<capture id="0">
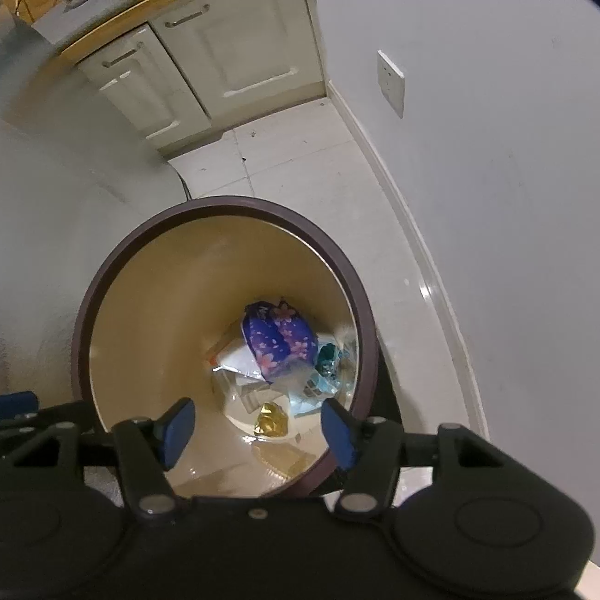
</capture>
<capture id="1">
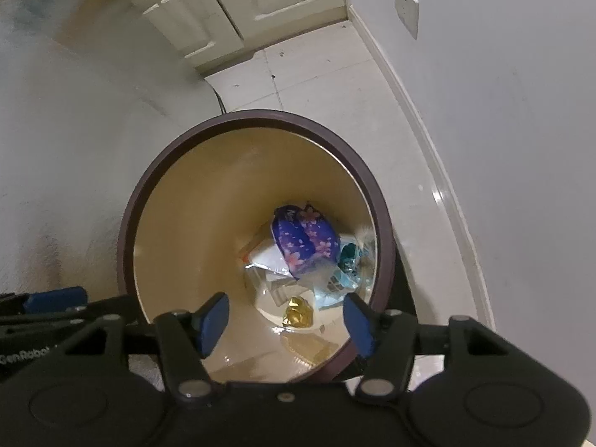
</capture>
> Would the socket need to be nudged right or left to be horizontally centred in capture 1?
Left
